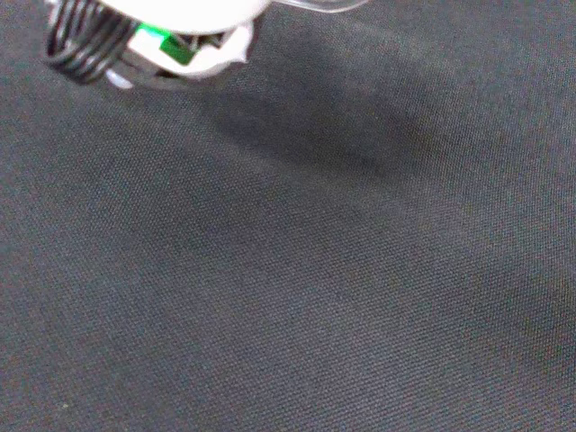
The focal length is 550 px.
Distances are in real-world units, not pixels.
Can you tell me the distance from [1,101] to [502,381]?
0.456ft

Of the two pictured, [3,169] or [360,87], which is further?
[360,87]

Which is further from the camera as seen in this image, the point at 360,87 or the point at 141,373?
the point at 360,87

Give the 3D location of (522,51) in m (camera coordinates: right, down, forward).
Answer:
(0.075, -0.053, 0.179)

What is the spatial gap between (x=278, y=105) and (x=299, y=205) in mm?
32

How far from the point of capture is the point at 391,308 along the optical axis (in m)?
0.130

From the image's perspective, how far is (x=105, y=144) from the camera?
5.47 inches

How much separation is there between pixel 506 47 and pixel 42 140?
142mm

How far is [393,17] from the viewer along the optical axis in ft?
0.581

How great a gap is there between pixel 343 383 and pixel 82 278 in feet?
0.203

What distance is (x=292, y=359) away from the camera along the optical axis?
0.121 metres

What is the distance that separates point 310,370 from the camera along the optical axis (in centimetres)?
12.0

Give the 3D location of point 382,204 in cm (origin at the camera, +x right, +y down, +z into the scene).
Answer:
(2.4, -0.3, 14.3)

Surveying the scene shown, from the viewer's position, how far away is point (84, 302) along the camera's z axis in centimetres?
12.0

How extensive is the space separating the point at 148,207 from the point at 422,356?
0.239 feet

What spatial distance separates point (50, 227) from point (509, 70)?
0.462 feet

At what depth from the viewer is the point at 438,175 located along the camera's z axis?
151mm

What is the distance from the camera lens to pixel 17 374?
11.1 cm

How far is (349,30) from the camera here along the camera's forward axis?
0.172 meters

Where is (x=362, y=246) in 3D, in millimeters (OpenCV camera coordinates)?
(18, 7, 137)
